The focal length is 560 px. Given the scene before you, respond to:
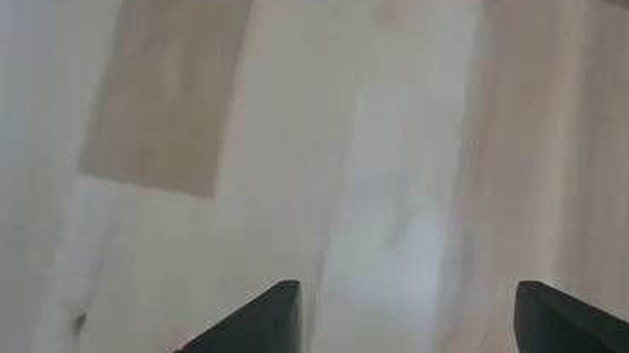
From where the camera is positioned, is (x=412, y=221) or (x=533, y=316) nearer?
(x=533, y=316)

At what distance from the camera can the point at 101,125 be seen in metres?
0.20

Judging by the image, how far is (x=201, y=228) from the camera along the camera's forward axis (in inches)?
7.79

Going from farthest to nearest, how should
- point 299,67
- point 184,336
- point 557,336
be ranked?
point 299,67 → point 184,336 → point 557,336

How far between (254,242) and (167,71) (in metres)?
0.07

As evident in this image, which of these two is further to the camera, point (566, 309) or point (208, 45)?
point (208, 45)

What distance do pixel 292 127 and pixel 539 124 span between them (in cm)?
9.9

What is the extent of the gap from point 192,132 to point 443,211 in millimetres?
96

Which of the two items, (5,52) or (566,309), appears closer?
(566,309)

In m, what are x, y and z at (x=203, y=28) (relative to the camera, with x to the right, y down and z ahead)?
(-0.041, -0.054, 0.211)

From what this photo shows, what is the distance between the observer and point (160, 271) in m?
0.19

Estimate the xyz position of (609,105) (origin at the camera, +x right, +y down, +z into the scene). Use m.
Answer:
(0.122, -0.030, 0.223)

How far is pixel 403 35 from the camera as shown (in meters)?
0.22

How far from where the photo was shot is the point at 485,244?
20.7cm

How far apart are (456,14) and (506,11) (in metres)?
0.02

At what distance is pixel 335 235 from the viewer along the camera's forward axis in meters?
0.20

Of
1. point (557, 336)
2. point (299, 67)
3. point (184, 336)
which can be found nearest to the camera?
point (557, 336)

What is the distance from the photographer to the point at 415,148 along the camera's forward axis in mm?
211

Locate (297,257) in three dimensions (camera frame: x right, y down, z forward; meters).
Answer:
(-0.006, 0.029, 0.199)

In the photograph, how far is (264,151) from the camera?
20.5 centimetres

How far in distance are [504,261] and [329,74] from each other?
0.319 feet

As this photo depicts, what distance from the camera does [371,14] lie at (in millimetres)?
220

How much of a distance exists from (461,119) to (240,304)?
4.28 inches
